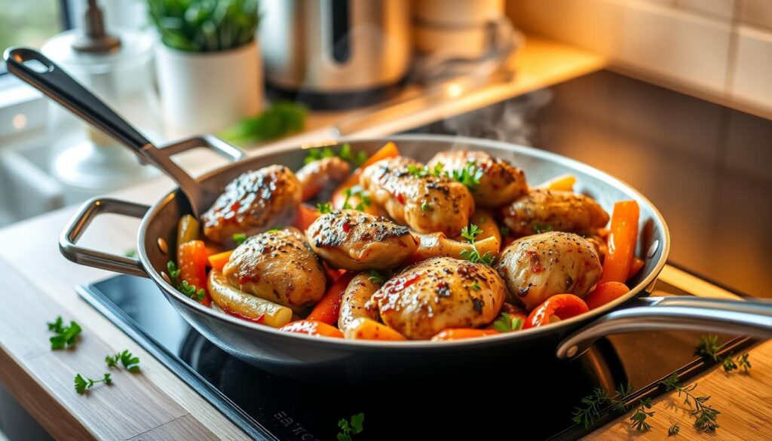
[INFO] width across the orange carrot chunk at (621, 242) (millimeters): 17
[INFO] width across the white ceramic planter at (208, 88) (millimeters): 96
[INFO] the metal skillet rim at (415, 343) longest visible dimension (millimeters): 302
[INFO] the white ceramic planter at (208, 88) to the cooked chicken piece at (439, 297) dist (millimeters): 558
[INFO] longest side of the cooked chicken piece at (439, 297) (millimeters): 78
